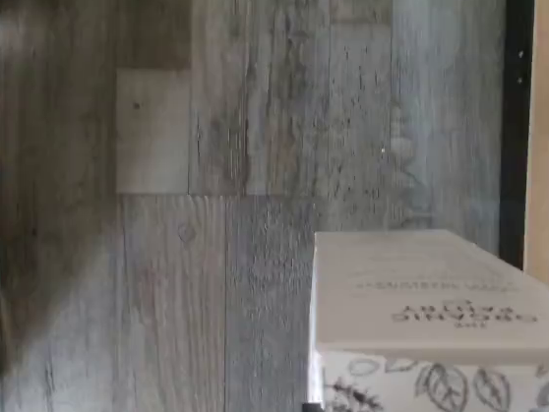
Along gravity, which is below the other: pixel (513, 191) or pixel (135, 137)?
pixel (135, 137)
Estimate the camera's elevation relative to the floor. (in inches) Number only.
20.4
